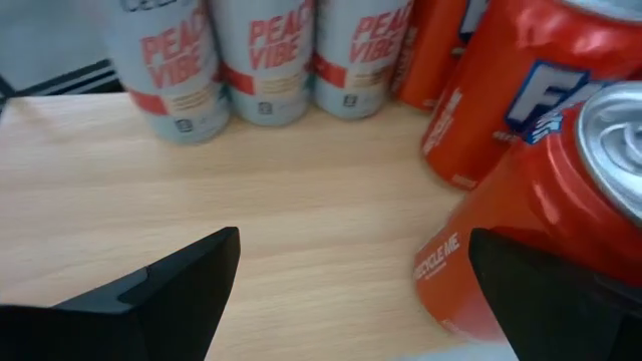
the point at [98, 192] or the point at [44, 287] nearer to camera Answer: Of the point at [44, 287] and the point at [98, 192], the one nearer the lens is the point at [44, 287].
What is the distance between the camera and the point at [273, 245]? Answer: The range from the camera to the point at [273, 245] is 18.2 cm.
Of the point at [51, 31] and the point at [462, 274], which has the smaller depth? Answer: Of the point at [51, 31] and the point at [462, 274], the one in front from the camera's view is the point at [462, 274].
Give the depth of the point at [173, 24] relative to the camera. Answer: From where the picture was taken, the point at [173, 24] is about 14.7 cm away.
